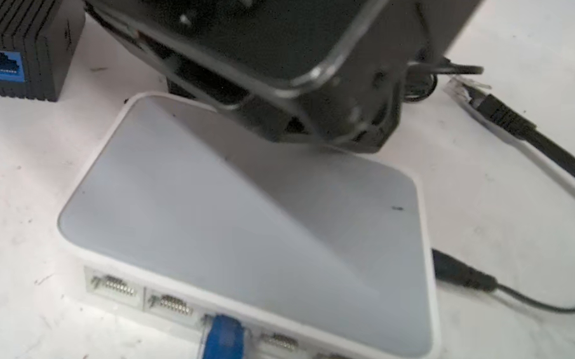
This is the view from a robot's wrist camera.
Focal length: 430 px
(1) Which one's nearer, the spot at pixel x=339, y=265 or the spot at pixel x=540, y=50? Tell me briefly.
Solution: Closer: the spot at pixel x=339, y=265
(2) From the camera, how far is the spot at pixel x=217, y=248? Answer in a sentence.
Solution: The depth is 11.1 cm.
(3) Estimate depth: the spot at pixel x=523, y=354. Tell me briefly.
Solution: 14.7 cm from the camera.
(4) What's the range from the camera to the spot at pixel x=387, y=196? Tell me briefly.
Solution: Roughly 14.2 cm from the viewpoint.
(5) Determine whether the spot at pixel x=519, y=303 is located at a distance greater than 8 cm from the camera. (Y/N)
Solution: Y
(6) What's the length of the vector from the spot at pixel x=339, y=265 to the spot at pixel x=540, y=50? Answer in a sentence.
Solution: They're about 26.5 cm apart.
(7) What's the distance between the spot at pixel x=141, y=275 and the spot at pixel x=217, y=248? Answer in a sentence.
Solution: That's roughly 2.0 cm.
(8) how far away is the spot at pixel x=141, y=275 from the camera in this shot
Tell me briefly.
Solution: About 10.1 cm from the camera.
